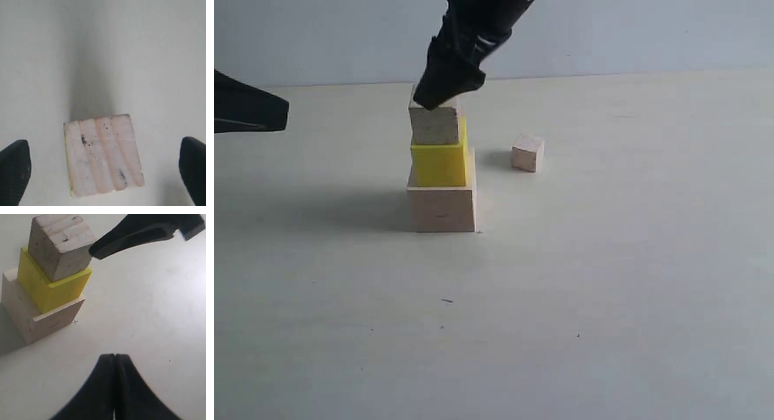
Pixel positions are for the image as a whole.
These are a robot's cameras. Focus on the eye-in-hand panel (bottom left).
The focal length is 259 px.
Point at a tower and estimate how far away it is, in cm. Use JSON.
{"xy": [46, 279], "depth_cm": 27.9}
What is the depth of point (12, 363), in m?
0.354
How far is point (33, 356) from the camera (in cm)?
37.0
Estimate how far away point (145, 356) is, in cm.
43.8
